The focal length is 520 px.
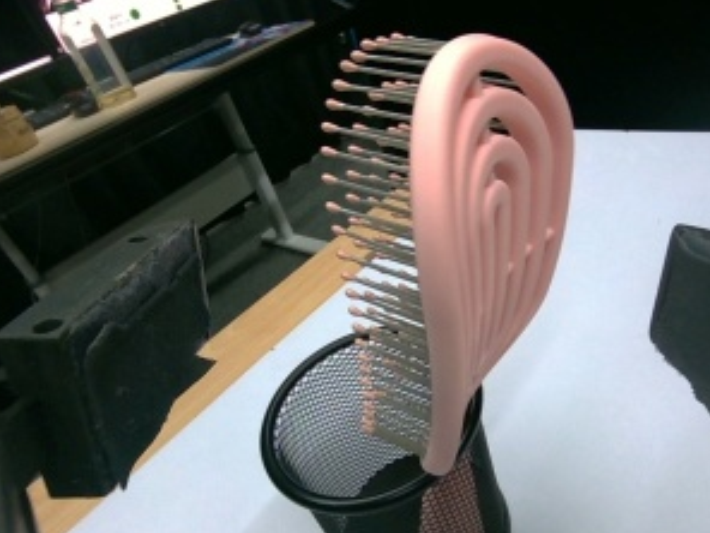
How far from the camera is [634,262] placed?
36.0 cm

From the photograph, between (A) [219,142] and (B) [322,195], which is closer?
(A) [219,142]

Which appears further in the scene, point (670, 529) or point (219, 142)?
point (219, 142)

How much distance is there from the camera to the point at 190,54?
4.852 feet

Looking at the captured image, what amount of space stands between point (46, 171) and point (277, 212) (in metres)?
0.97

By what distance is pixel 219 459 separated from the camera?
33.8 cm

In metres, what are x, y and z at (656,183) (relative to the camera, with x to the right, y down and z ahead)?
(0.259, -0.071, 0.429)

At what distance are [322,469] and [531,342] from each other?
0.16m

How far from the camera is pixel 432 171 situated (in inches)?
3.40

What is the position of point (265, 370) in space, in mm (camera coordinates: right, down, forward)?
(-67, 78, 395)

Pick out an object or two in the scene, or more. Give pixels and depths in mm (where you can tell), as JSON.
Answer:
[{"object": "brush", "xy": [490, 236], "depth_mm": 108}, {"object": "cup", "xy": [382, 486]}]

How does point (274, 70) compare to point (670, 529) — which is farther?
point (274, 70)

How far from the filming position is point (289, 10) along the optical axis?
2202 millimetres

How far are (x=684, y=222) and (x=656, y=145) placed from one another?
0.13 meters

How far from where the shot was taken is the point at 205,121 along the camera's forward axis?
1.89 metres

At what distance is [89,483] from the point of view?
0.07m

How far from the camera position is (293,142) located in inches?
94.18

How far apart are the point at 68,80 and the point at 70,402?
1.65 m
